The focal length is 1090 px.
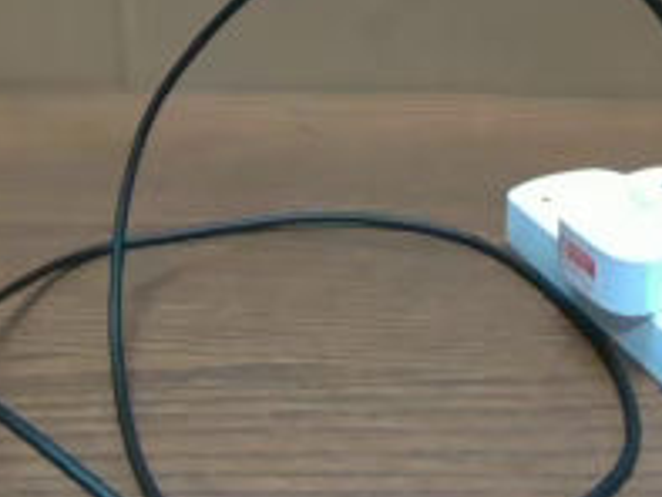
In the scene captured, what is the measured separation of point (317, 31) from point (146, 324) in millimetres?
246

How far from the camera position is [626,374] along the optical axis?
404 mm

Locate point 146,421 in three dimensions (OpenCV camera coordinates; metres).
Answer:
(-0.065, 0.060, 0.393)

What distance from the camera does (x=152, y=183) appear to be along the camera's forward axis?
54.4cm

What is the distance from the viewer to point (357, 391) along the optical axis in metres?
0.403

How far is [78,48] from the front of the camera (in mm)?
641

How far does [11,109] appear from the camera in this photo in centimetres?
62.4

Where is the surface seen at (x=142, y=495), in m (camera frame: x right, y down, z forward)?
(-0.061, 0.079, 0.363)

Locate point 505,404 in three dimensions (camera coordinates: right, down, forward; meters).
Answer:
(0.062, 0.054, 0.397)

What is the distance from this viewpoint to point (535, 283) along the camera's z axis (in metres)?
0.459

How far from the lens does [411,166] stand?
553mm

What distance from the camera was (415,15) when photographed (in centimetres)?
61.1

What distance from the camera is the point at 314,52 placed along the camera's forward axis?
0.628m

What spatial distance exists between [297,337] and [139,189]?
0.148 m
